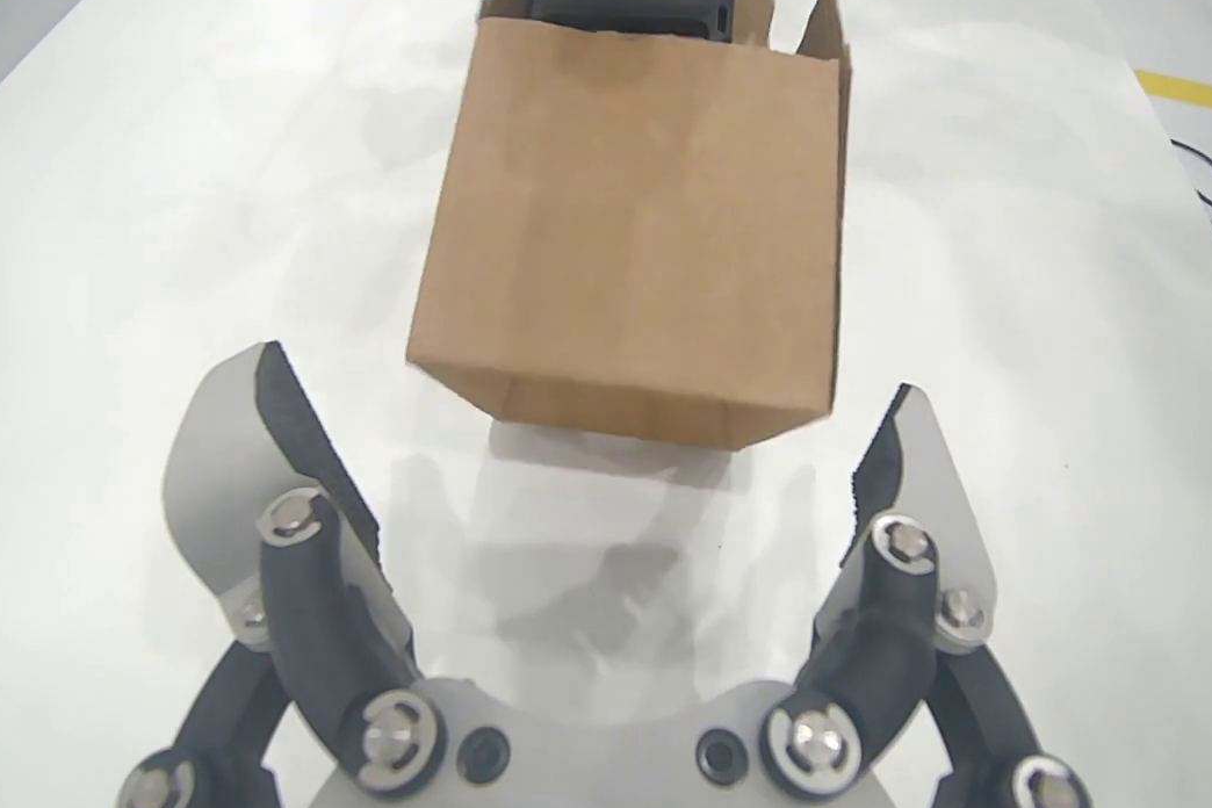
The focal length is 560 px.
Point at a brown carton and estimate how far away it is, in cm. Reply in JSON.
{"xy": [635, 251], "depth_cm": 11.1}
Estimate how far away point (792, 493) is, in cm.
17.6
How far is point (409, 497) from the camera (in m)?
0.17
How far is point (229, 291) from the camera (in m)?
0.20
